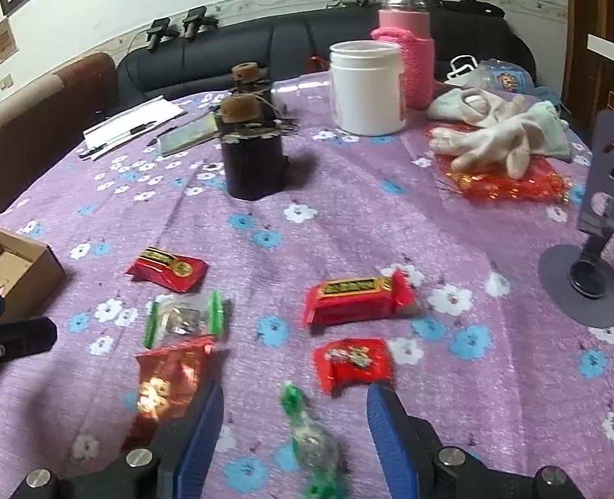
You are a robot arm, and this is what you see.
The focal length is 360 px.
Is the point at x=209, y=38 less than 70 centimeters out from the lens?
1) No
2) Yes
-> 1
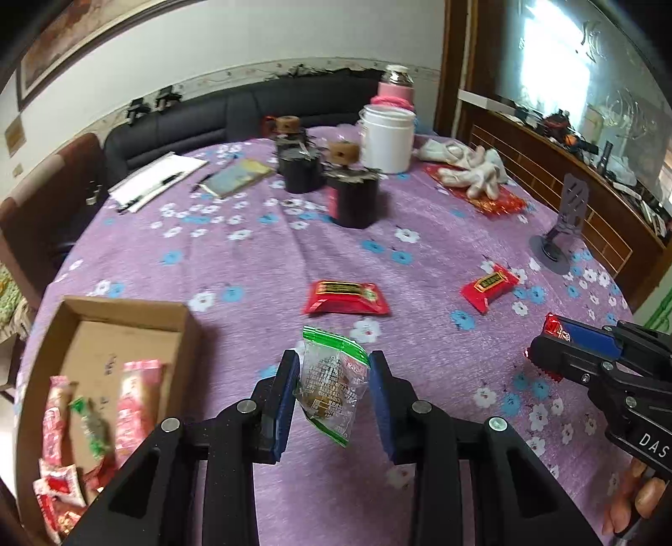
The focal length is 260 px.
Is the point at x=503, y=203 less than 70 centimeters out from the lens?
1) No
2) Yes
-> 2
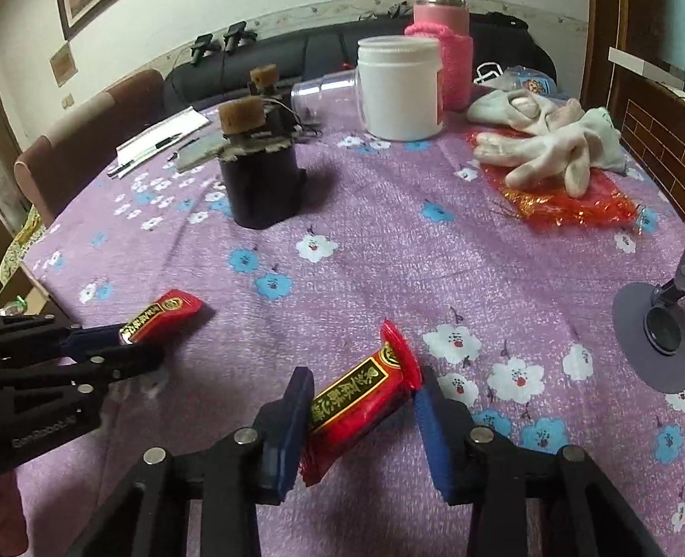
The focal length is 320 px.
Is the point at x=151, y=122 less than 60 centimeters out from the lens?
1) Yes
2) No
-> 2
